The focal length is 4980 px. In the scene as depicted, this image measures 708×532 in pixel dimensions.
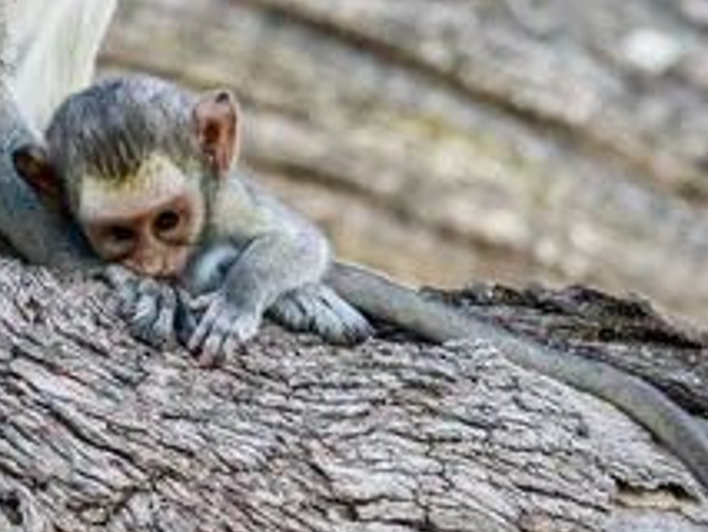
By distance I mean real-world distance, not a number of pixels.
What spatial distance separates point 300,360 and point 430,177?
777 cm

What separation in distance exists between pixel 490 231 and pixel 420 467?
8.17m

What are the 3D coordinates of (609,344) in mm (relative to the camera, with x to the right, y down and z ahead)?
(587, 179, 11430)

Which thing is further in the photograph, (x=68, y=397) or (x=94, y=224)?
(x=94, y=224)

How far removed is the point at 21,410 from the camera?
8755mm

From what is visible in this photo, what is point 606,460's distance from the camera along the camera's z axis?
375 inches

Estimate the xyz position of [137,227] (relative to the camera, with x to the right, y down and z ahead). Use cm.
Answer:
(-46, -8, 1065)

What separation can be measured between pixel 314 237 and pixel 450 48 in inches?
270

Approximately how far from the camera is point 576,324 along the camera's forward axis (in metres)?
11.5

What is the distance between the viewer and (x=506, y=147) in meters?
17.4

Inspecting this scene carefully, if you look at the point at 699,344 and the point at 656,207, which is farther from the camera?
the point at 656,207

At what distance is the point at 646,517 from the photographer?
9489 millimetres

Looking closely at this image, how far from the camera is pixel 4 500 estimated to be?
8436 millimetres

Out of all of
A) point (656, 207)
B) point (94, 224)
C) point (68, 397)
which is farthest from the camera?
point (656, 207)

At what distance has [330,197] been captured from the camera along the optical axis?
1761 cm

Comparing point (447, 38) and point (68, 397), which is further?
point (447, 38)

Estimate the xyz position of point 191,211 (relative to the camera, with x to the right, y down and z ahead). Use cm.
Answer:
(-35, -12, 1072)

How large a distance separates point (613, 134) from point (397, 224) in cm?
86

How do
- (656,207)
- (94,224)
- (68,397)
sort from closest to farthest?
1. (68,397)
2. (94,224)
3. (656,207)

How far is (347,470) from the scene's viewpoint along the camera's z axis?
9.14 metres

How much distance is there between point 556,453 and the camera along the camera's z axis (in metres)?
9.47

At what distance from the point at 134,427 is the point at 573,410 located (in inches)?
44.8

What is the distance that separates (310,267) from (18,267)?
1.00 meters
